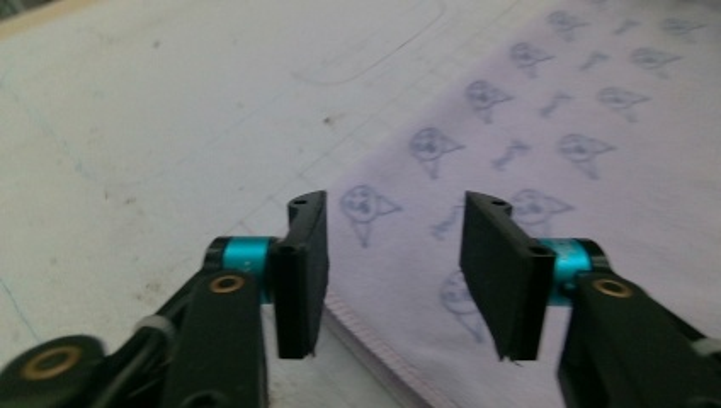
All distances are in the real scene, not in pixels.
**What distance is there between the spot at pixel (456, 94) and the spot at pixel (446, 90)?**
7 mm

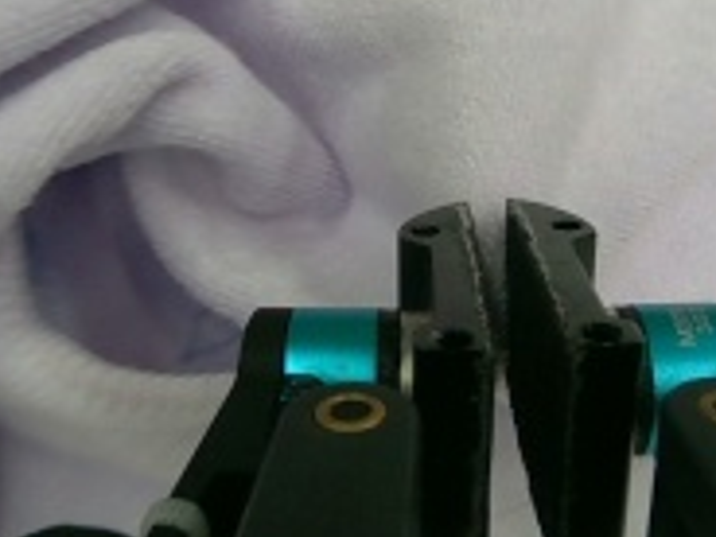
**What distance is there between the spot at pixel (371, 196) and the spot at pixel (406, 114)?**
17 mm

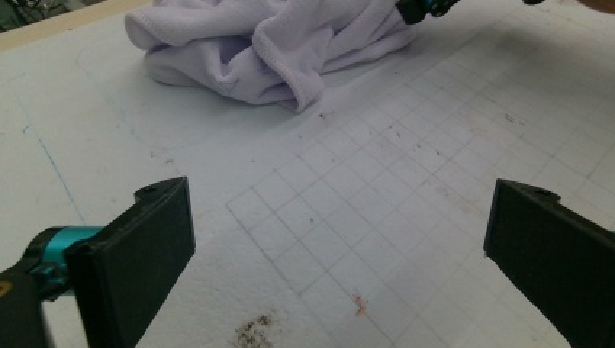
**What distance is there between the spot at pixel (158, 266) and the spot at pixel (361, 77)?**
233 mm

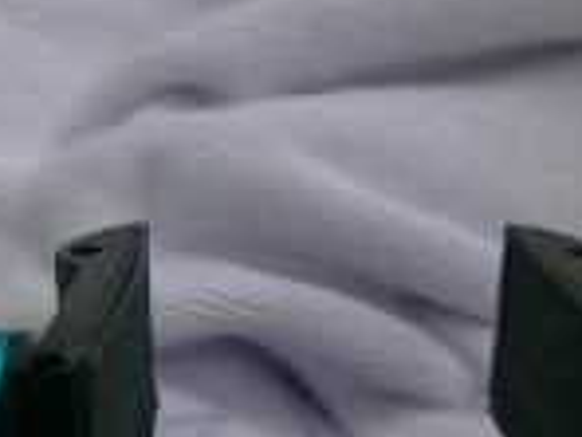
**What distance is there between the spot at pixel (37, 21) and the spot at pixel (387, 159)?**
119 mm

